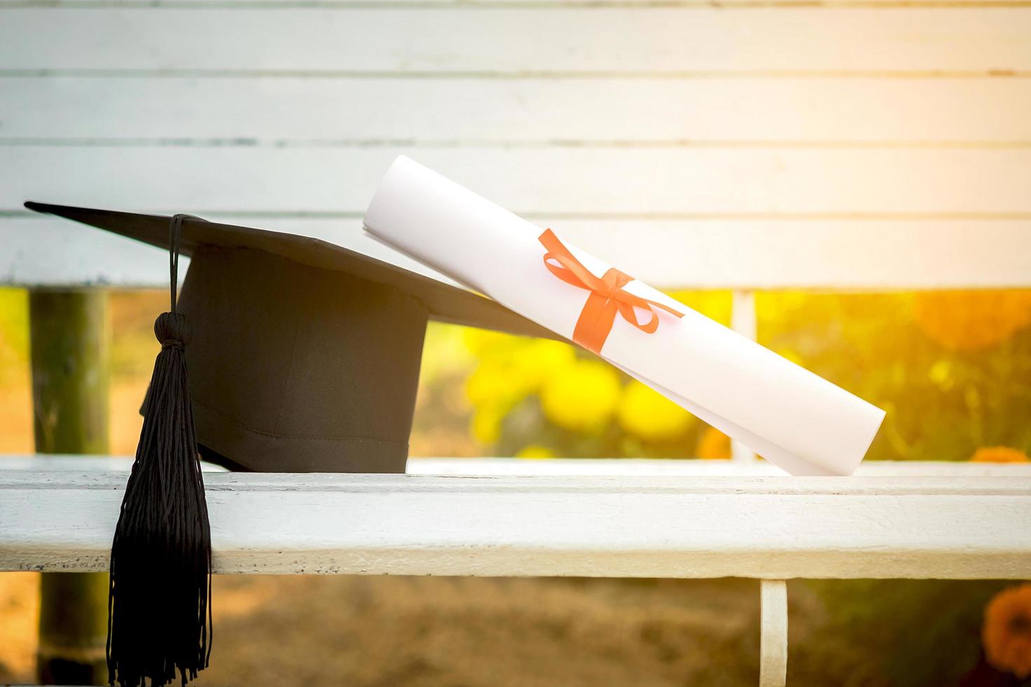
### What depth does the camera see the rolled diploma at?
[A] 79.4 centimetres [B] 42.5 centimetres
[B]

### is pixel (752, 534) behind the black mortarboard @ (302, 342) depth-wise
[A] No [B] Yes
[A]

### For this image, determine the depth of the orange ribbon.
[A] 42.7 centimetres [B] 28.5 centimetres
[A]

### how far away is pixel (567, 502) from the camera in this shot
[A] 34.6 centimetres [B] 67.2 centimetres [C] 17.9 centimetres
[A]

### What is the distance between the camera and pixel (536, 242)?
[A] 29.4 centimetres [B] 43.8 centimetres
[B]

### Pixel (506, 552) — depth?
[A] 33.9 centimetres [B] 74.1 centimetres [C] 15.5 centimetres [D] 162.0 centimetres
[A]

